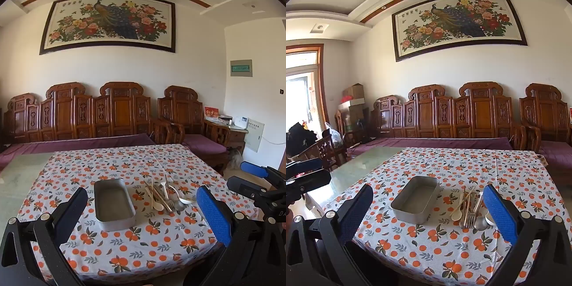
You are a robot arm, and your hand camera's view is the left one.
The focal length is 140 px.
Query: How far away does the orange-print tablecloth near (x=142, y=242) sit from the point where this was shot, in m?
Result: 0.318 m.
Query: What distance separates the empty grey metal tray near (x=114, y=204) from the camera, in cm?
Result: 45.9 cm.
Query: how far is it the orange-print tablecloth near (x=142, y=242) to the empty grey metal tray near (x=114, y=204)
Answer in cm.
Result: 18.6 cm.
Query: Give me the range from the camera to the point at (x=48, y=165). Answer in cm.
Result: 66.1 cm.
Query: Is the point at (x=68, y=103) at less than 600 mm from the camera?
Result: No.
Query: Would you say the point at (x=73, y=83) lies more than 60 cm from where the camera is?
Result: Yes.
